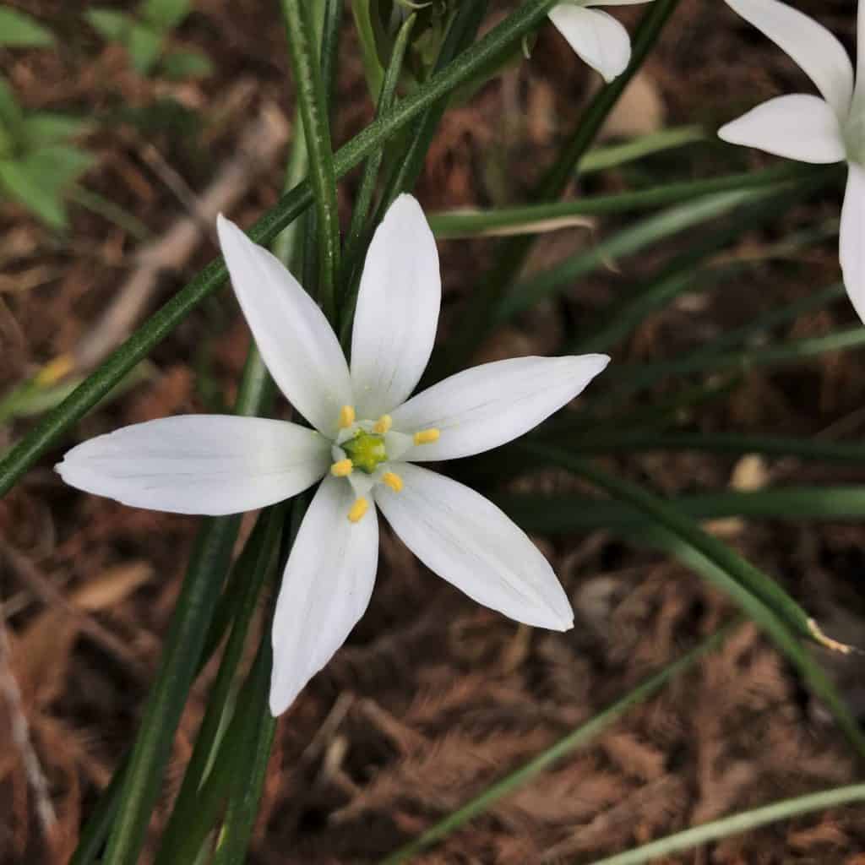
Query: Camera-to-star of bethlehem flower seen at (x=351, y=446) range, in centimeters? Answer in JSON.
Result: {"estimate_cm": 11.1}
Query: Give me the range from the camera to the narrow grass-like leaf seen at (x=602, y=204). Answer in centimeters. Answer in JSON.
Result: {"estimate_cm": 12.4}
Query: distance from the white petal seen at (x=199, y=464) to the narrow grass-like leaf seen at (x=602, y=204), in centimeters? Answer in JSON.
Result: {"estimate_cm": 4.5}
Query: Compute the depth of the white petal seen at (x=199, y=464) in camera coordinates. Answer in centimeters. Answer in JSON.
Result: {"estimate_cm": 10.1}
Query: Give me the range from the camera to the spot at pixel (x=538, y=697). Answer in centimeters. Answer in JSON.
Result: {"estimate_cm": 17.7}
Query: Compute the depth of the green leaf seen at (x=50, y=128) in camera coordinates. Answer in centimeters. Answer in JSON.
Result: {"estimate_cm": 16.0}
